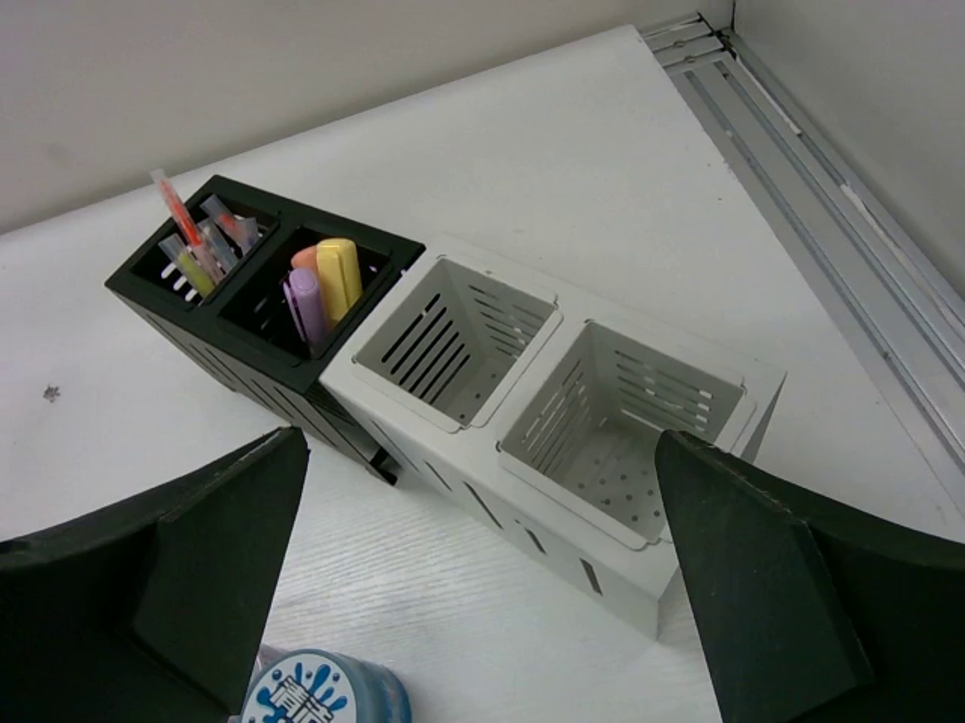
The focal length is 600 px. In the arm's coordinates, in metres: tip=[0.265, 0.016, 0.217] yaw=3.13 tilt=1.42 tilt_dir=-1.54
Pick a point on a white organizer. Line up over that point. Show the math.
White organizer: pixel (558, 399)
Going straight down, the gripper lands at: (570, 600)
Gap right in the picture: about 0.011 m (measured in the arm's xy plane; from this camera angle, the point appears left of the landing spot)
Gap up in the picture: about 0.072 m
Picture right, in the arm's axes = (cos(yaw), sin(yaw)) = (cos(3.13), sin(3.13)) = (-1.000, 0.012)
Picture up, in the arm's axes = (-sin(yaw), cos(yaw)) = (-0.012, -1.000)
Move = gap right * picture right + gap up * picture up = 0.011 * (-1.000, 0.012) + 0.072 * (-0.012, -1.000) = (-0.012, -0.072) m
Goal = tip + move = (0.265, 0.016) + (-0.012, -0.072) = (0.253, -0.056) m
Length of the move = sqrt((-0.012)^2 + (-0.072)^2) = 0.073 m
Lined up before moving (within 0.02 m)? 0.073 >= 0.02, so no
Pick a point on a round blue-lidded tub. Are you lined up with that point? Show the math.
Round blue-lidded tub: pixel (309, 686)
Going straight down, the gripper lands at: (570, 600)
Gap right in the picture: about -0.117 m
Gap up in the picture: about -0.046 m
Picture right, in the arm's axes = (cos(yaw), sin(yaw)) = (cos(3.13), sin(3.13)) = (-1.000, 0.012)
Picture up, in the arm's axes = (-sin(yaw), cos(yaw)) = (-0.012, -1.000)
Move = gap right * picture right + gap up * picture up = -0.117 * (-1.000, 0.012) + (-0.046) * (-0.012, -1.000) = (0.118, 0.045) m
Goal = tip + move = (0.265, 0.016) + (0.118, 0.045) = (0.383, 0.061) m
Length of the move = sqrt(0.118^2 + 0.045^2) = 0.126 m
Lined up (within 0.02 m)? 0.126 >= 0.02, so no
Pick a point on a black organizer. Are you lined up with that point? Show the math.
Black organizer: pixel (238, 335)
Going straight down, the gripper lands at: (570, 600)
Gap right in the picture: about -0.157 m
Gap up in the picture: about 0.119 m
Picture right, in the arm's axes = (cos(yaw), sin(yaw)) = (cos(3.13), sin(3.13)) = (-1.000, 0.012)
Picture up, in the arm's axes = (-sin(yaw), cos(yaw)) = (-0.012, -1.000)
Move = gap right * picture right + gap up * picture up = -0.157 * (-1.000, 0.012) + 0.119 * (-0.012, -1.000) = (0.156, -0.121) m
Goal = tip + move = (0.265, 0.016) + (0.156, -0.121) = (0.421, -0.105) m
Length of the move = sqrt(0.156^2 + (-0.121)^2) = 0.197 m
Lined up (within 0.02 m)? 0.197 >= 0.02, so no
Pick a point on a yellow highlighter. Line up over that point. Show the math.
Yellow highlighter: pixel (336, 256)
Going straight down, the gripper lands at: (570, 600)
Gap right in the picture: about -0.102 m
Gap up in the picture: about 0.159 m
Picture right, in the arm's axes = (cos(yaw), sin(yaw)) = (cos(3.13), sin(3.13)) = (-1.000, 0.012)
Picture up, in the arm's axes = (-sin(yaw), cos(yaw)) = (-0.012, -1.000)
Move = gap right * picture right + gap up * picture up = -0.102 * (-1.000, 0.012) + 0.159 * (-0.012, -1.000) = (0.100, -0.160) m
Goal = tip + move = (0.265, 0.016) + (0.100, -0.160) = (0.365, -0.144) m
Length of the move = sqrt(0.100^2 + (-0.160)^2) = 0.189 m
Lined up before moving (within 0.02 m)? 0.189 >= 0.02, so no
